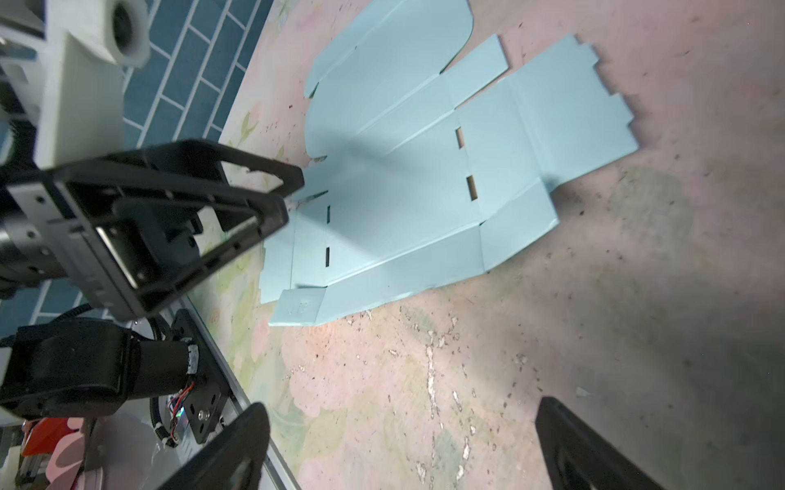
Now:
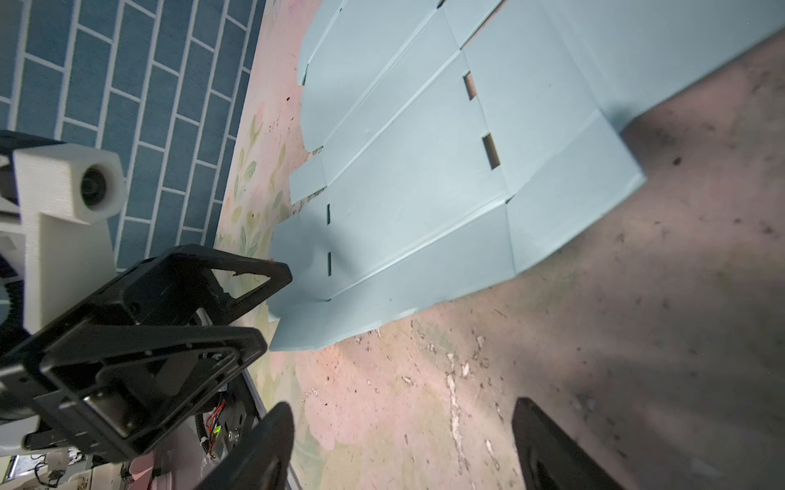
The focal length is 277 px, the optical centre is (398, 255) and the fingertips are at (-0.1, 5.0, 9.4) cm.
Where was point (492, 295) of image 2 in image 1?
[465, 288]
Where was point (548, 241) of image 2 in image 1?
[506, 252]
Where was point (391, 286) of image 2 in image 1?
[387, 276]
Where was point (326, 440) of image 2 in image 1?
[311, 409]
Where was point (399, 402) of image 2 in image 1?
[385, 370]
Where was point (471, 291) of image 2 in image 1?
[453, 281]
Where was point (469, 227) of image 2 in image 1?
[452, 238]
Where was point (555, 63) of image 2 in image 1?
[518, 138]
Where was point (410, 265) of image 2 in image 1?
[404, 263]
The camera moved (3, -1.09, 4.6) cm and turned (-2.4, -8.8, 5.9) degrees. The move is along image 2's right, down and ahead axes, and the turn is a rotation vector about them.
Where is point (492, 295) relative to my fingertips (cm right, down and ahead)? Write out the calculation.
Same point in image 1: (465, 288)
Lens distortion: small
Without the rotation = (465, 288) rotated by (2.4, 8.8, -5.9) degrees = (514, 268)
Shift in y = 268 - 295 = -27 px
Pixels from centre = 268 - 255 = 13 px
Depth = (focal length × move down - pixels from centre × move ahead) / shift = (277 × (-1.09) - 13 × 4.6) / (-27) = (-301.93 - 59.8) / (-27) = -361.73 / (-27) = 13.4 cm
Right of the camera = (x - centre x) × depth / focal length = (492 - 398) × 13.4 / 277 = 4.5 cm
Down from the camera = (y - centre y) × depth / focal length = (295 - 255) × 13.4 / 277 = 1.9 cm
From the fingertips = (right, down, depth) - fingertips = (4.5, 1.9, 13.4) - (-0.1, 5.0, 9.4) = (4.6, -3.1, 4.0) cm
Between the fingers? no
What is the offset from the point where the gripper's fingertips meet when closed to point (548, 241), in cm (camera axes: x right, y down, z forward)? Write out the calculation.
Same point in image 1: (506, 252)
Lens distortion: small
Without the rotation = (506, 252) rotated by (2.4, 8.8, -5.9) degrees = (557, 225)
Shift in y = 225 - 241 = -16 px
Pixels from centre = 225 - 255 = -30 px
Depth = (focal length × move down - pixels from centre × move ahead) / shift = (277 × (-1.09) - (-30) × 4.6) / (-16) = (-301.93 - (-138)) / (-16) = -163.93 / (-16) = 10.2 cm
Right of the camera = (x - centre x) × depth / focal length = (548 - 398) × 10.2 / 277 = 5.5 cm
Down from the camera = (y - centre y) × depth / focal length = (241 - 255) × 10.2 / 277 = -0.5 cm
From the fingertips = (right, down, depth) - fingertips = (5.5, -0.5, 10.2) - (-0.1, 5.0, 9.4) = (5.6, -5.5, 0.8) cm
Between the fingers? no
